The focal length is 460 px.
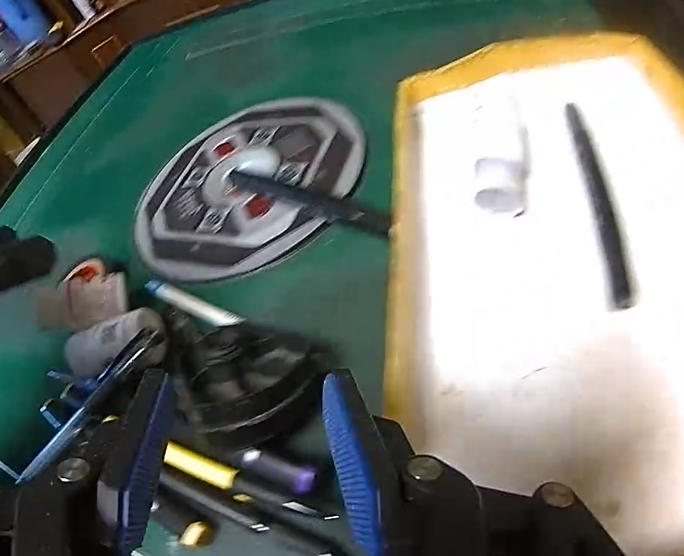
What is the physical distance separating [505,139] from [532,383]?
137 millimetres

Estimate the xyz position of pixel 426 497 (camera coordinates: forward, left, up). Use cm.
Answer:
(7.5, -1.7, -3.9)

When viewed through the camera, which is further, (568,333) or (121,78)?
(121,78)

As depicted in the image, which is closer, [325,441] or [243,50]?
[325,441]

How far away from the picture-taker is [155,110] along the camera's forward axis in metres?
0.47

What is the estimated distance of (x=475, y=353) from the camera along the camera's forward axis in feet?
0.66

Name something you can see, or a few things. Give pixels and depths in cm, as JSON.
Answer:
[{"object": "yellow-and-black pen", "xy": [207, 467], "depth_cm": 18.1}]

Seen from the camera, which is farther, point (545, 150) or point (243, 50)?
point (243, 50)

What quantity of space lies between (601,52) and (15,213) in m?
0.61

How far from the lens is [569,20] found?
0.34 m

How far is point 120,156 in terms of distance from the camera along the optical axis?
16.85 inches

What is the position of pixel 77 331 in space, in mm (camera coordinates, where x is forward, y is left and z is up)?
(244, 160, -34)

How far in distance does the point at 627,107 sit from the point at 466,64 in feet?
0.37

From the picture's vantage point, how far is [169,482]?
0.19 meters

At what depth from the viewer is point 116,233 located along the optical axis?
1.131 feet

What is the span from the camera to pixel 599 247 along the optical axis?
20.8 centimetres

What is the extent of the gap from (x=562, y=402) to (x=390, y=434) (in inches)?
4.61

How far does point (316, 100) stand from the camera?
0.37m
